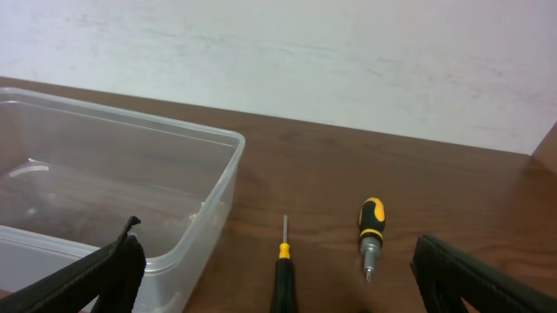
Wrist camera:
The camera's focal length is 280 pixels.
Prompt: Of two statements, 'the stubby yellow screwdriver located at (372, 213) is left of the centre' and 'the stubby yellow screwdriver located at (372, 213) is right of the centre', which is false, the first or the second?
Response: the first

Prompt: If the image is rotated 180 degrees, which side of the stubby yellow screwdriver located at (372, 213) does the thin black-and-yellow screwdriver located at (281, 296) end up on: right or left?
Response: right

